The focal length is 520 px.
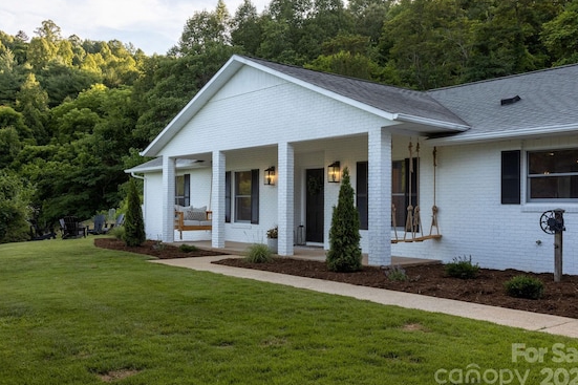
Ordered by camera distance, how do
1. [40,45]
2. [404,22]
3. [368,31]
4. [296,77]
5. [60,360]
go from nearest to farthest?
[60,360]
[296,77]
[404,22]
[368,31]
[40,45]

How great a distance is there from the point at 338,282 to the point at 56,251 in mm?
8886

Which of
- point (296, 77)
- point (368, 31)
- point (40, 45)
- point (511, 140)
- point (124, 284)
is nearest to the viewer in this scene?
point (124, 284)

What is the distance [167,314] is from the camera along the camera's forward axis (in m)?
5.99

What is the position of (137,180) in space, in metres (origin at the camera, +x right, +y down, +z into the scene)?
(-7.85, -0.60, 27.06)

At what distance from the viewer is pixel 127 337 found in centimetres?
501

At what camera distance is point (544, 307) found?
6437mm

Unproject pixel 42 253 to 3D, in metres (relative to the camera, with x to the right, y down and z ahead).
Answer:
(-6.37, 1.57, 13.47)

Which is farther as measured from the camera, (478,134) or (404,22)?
(404,22)

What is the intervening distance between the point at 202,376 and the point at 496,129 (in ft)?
24.9

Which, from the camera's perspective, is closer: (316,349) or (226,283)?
(316,349)

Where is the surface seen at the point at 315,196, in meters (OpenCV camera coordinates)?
(0.70, 0.11, 14.01)

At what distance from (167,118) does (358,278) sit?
2445 centimetres

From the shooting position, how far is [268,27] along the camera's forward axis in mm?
36241

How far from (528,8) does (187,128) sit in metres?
20.8

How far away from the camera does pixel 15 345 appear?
477 centimetres

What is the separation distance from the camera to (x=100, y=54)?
57.3 meters

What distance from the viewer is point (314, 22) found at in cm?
3800

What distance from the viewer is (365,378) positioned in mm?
3904

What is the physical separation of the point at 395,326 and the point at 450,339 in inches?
25.2

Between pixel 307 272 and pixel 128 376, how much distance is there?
5.84 meters

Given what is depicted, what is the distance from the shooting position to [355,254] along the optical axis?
9397 millimetres

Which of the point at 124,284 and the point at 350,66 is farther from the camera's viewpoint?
the point at 350,66
